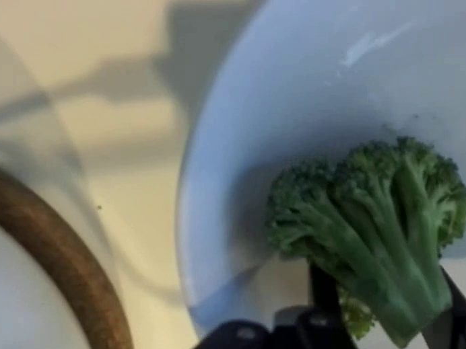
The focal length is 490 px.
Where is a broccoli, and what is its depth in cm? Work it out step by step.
Location: (366, 215)
Edge pixels: (321, 159), (450, 302)
Size in pixels = sqrt((450 - 321)^2 + (302 - 159)^2) = 193 px
Real size: about 5.9 cm
Depth = focal length * real size / size in pixels = 490 * 5.9 / 193 = 15.0 cm
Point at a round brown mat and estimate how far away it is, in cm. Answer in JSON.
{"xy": [67, 269], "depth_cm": 18.0}
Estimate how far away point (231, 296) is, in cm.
15.2
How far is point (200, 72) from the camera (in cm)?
16.7
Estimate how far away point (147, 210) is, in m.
0.186
